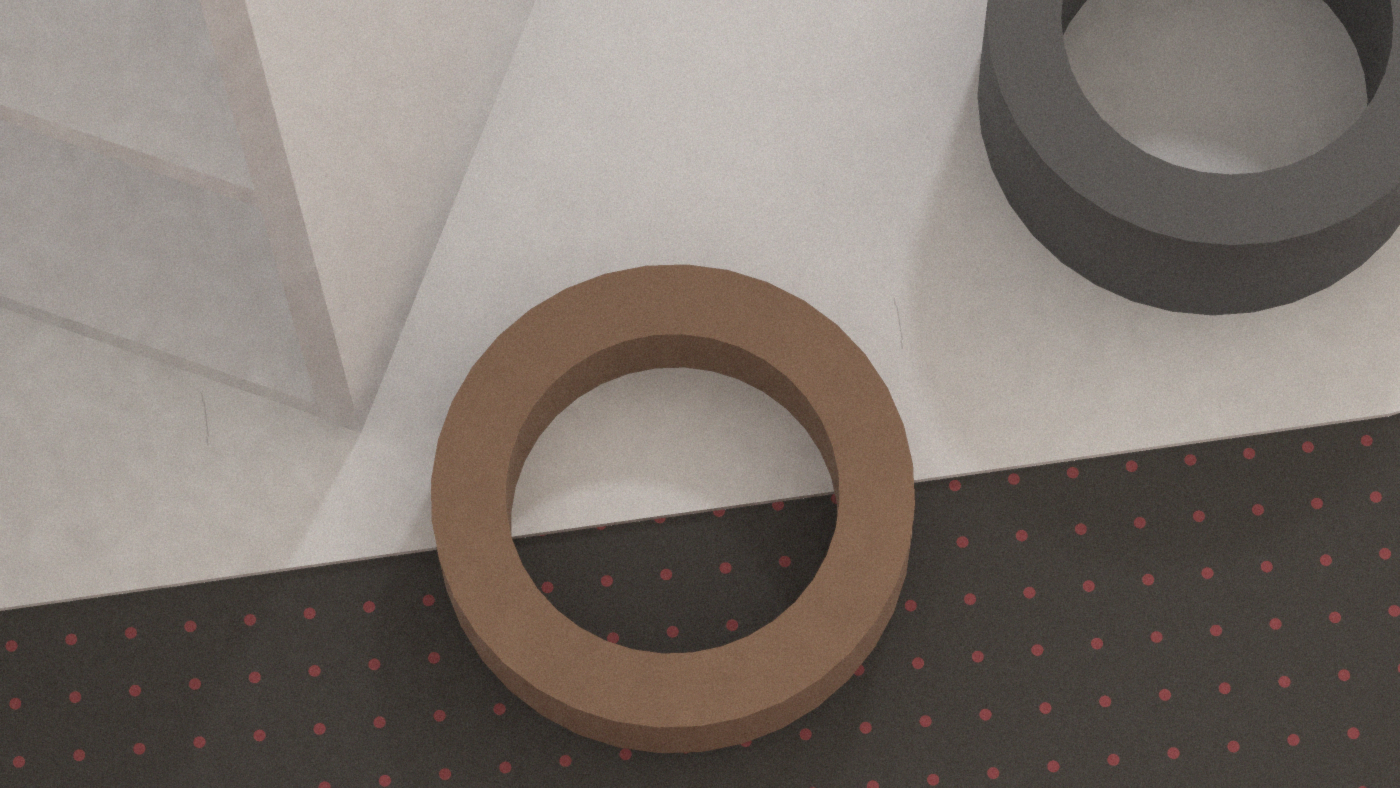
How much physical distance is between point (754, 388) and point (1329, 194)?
0.142 m

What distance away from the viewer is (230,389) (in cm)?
109.1

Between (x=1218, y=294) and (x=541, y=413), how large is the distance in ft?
0.523

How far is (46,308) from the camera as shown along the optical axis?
3.566 ft

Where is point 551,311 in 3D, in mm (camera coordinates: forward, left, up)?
(1070, 34, 19)

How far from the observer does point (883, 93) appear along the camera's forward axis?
111.2cm

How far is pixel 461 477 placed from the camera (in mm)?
1058

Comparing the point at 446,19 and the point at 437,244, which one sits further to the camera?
the point at 437,244

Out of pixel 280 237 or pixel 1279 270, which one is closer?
pixel 280 237

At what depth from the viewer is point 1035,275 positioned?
109.7 centimetres

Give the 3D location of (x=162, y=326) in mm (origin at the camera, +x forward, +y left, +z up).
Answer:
(1085, 126, 16)

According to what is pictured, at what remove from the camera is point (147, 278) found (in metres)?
1.089

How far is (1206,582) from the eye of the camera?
1.075 m

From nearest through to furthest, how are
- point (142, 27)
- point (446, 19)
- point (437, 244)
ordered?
point (142, 27) → point (446, 19) → point (437, 244)

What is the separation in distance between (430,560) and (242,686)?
0.052m

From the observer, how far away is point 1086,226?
106.7 cm

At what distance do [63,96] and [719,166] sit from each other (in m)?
0.204

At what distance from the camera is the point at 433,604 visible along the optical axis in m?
1.076

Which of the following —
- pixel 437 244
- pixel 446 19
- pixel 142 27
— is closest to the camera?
pixel 142 27

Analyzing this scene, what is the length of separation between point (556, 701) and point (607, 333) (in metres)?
0.087

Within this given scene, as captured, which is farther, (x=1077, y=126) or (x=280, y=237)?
(x=1077, y=126)

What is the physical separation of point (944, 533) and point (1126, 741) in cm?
6.4

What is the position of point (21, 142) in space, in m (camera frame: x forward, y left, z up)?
(1.100, 0.161, 0.060)
